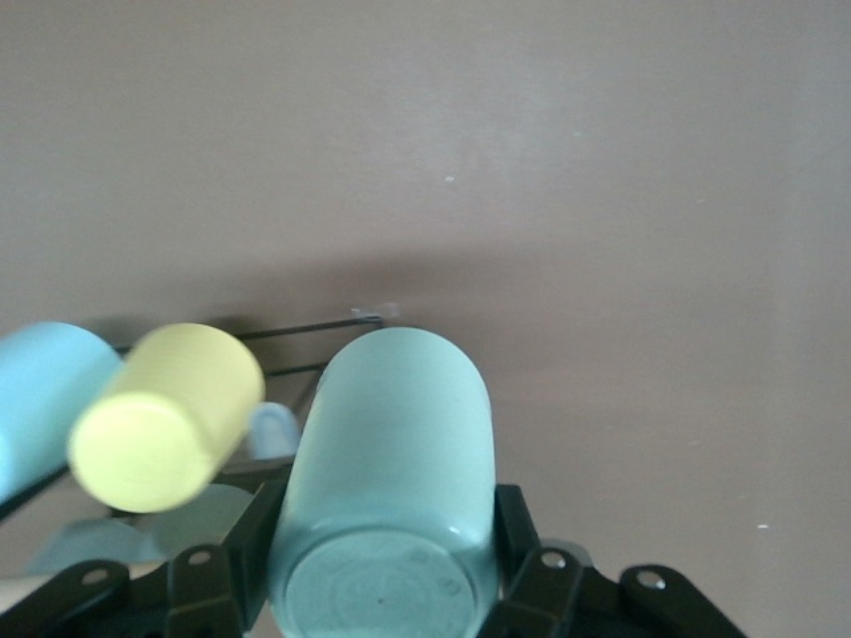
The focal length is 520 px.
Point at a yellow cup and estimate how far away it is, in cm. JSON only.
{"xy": [164, 428], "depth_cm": 22.3}
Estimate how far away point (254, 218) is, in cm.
34.7
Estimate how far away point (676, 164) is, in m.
0.343
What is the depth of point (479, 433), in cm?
15.9
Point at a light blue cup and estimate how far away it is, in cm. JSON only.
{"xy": [382, 552], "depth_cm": 11.8}
